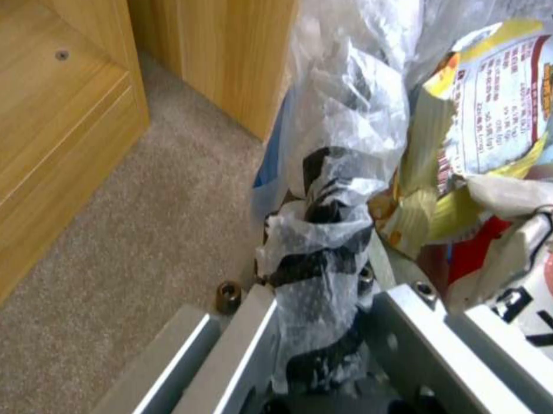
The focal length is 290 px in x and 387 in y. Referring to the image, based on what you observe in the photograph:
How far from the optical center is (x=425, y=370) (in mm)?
74

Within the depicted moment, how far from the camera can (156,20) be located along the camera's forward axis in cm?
43.7

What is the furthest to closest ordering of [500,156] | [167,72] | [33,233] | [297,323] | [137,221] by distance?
1. [167,72]
2. [137,221]
3. [33,233]
4. [500,156]
5. [297,323]

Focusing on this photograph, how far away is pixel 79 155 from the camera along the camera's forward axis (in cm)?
33.7

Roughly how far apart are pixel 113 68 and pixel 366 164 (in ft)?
1.205

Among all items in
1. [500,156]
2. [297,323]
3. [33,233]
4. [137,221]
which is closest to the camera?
[297,323]

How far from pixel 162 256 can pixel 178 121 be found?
0.569 feet

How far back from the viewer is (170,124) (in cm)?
45.1

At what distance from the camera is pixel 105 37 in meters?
0.347

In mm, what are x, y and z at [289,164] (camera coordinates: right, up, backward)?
(5, 13, -114)

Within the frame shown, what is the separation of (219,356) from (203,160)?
15.31 inches

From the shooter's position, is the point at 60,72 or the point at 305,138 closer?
the point at 305,138

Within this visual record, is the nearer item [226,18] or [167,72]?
[226,18]

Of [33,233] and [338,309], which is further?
[33,233]

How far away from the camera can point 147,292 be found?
357mm

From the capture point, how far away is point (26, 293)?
32.7cm

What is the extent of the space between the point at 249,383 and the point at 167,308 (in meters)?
0.312

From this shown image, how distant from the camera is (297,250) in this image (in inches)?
3.75

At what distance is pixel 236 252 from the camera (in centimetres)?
40.0

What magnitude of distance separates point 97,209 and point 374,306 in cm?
39.4

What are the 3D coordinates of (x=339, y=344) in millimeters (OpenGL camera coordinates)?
(21, -34, -93)

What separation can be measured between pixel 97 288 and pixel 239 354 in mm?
345

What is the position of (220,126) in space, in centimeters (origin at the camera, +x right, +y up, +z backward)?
(-9.2, 10.0, -47.1)
